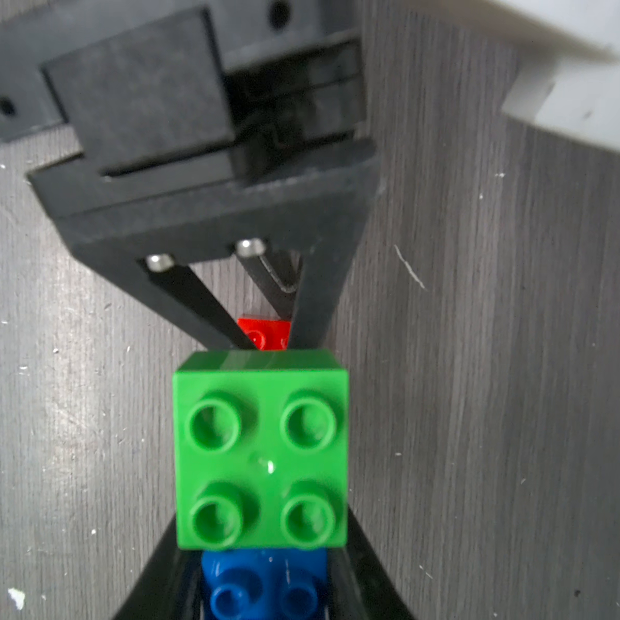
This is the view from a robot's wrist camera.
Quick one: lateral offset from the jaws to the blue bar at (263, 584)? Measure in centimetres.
left 0.3 cm
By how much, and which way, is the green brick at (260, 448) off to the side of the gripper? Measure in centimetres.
left 0.4 cm
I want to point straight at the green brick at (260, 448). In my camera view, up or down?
up
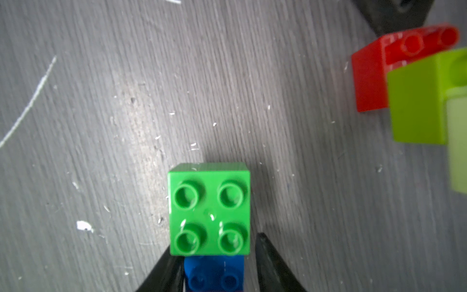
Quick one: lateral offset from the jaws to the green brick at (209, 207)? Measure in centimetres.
left 0.7 cm
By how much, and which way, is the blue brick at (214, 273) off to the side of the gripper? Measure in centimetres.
left 0.6 cm
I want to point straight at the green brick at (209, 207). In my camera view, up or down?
up
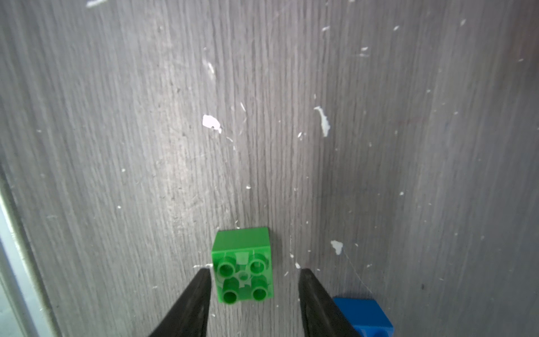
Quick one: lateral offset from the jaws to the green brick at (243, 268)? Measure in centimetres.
left 1.0 cm
